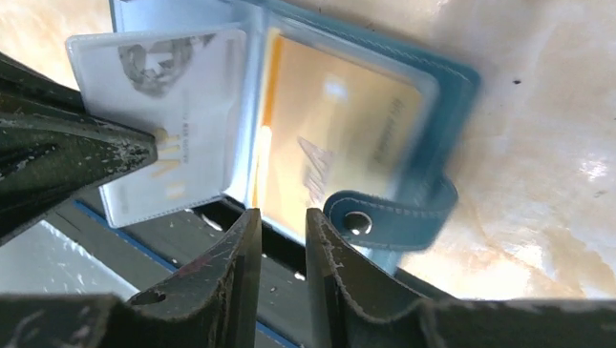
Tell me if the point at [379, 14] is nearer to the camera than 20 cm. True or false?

true

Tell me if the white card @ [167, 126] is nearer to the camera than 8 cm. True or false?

false

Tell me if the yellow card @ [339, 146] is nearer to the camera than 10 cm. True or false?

false

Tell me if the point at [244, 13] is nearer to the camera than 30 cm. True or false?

true

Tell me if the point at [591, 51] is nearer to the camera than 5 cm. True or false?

false

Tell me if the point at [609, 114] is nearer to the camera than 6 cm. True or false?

false

